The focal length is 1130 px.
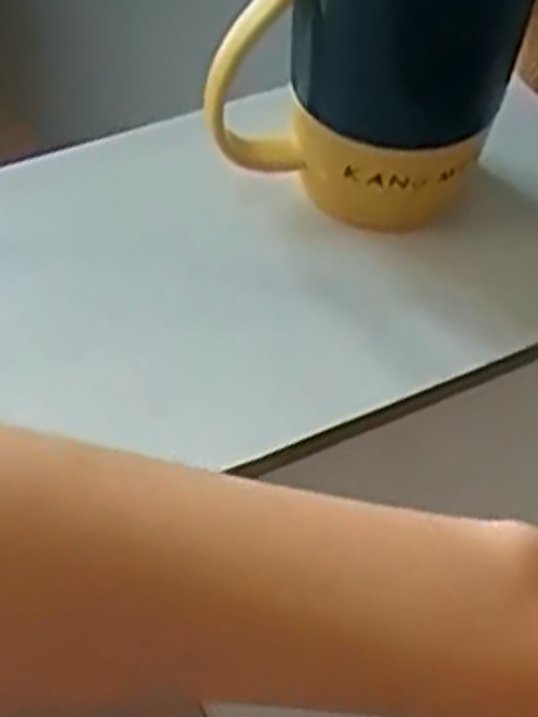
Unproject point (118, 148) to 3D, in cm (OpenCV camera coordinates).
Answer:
(-6.1, -8.5, 47.4)

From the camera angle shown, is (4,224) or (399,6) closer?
(399,6)

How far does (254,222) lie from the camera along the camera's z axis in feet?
1.453

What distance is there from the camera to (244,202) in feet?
1.455

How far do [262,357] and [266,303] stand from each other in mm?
21

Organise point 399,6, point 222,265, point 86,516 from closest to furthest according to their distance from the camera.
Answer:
1. point 86,516
2. point 399,6
3. point 222,265

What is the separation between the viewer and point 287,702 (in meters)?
0.296

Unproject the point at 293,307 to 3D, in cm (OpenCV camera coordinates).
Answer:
(1.0, -1.9, 44.3)

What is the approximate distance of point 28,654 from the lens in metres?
0.292

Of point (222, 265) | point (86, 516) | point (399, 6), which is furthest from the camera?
point (222, 265)

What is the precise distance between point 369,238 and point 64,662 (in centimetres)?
22.0

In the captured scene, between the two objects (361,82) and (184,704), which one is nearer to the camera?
(184,704)

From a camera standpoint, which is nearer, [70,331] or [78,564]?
[78,564]

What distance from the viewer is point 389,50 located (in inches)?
15.84

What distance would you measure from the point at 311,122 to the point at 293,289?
0.062 metres

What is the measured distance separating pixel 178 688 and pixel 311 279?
193 mm

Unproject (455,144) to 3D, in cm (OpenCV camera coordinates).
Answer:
(6.9, -7.8, 42.8)

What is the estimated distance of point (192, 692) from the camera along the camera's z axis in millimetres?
297

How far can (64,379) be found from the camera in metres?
0.444

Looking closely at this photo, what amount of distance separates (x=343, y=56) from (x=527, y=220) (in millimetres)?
107

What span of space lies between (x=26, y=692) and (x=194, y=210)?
21.3cm

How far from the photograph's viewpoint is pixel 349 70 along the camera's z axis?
0.412m

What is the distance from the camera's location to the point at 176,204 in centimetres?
44.7
